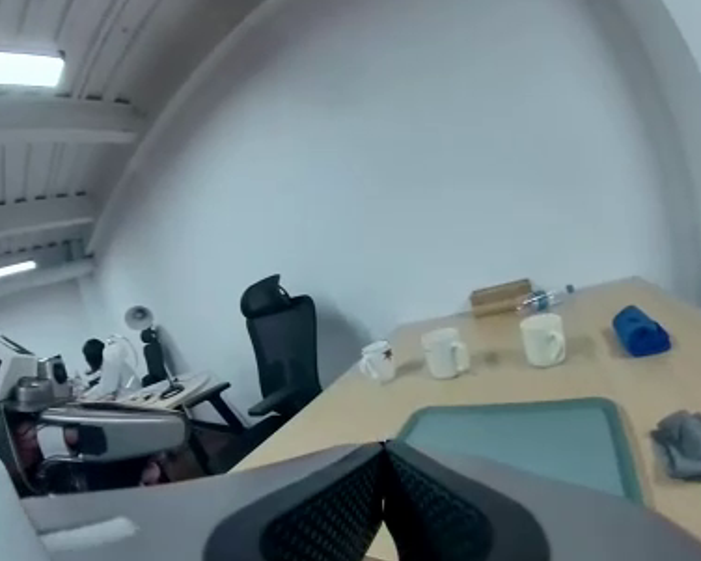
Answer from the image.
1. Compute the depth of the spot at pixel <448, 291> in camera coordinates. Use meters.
About 1.123 meters
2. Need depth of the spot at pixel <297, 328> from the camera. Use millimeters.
About 1280 millimeters
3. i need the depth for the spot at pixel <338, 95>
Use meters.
About 1.219 meters
